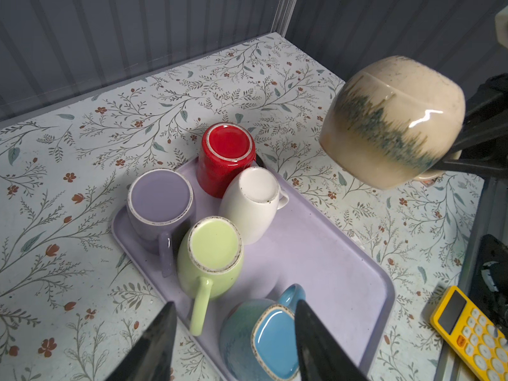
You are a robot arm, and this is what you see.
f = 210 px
**Question:** lateral delta fingertips to the blue mug near (258,353)
Reply in plain English.
**Answer:** Around 2.2 cm to the right.

**Question:** lateral delta fingertips to the lavender tray near (305,253)
Reply in plain English.
**Answer:** Around 11.7 cm to the right.

**Question:** How far is the lavender tray near (305,253) in front of your fingers, counting only the direction they point? Reply in plain English.
**Answer:** Approx. 20.4 cm.

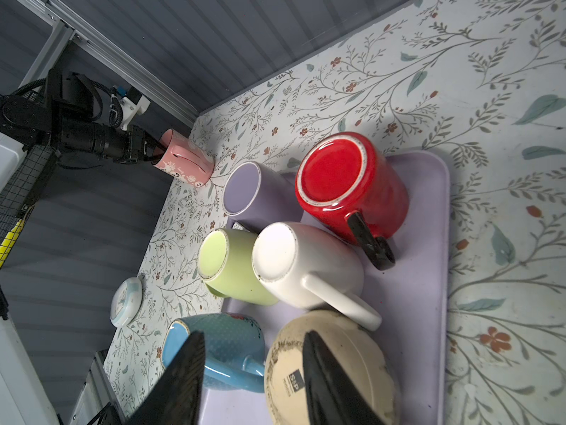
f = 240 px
**Question:** lateral delta fingertips to the tray near (406,291)
Reply in plain English.
**Answer:** Around 14.2 cm to the right.

**Question:** lateral delta fingertips to the cream mug near (307,267)
Reply in plain English.
**Answer:** Around 4.6 cm to the right.

**Question:** How far is the cream mug near (307,267) in front of your fingers, counting only the direction they point? Reply in plain English.
**Answer:** Approx. 9.2 cm.

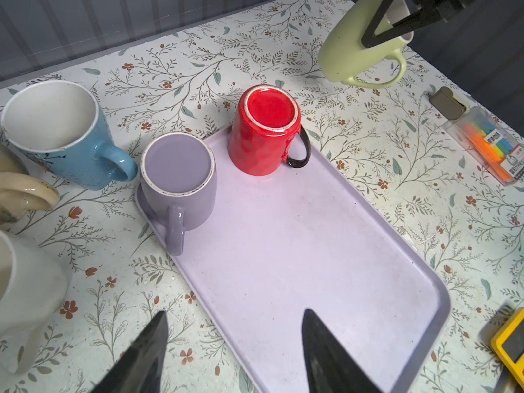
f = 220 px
**Question:** lateral delta fingertips to the red mug near (268,119)
Reply in plain English.
**Answer:** Around 4.4 cm to the right.

**Question:** lateral delta fingertips to the purple mug near (178,168)
Reply in plain English.
**Answer:** Around 5.4 cm to the left.

**Question:** How far is the purple mug near (178,168) in front of your fingers, counting only the direction they point? Reply in plain English.
**Answer:** Approx. 15.2 cm.

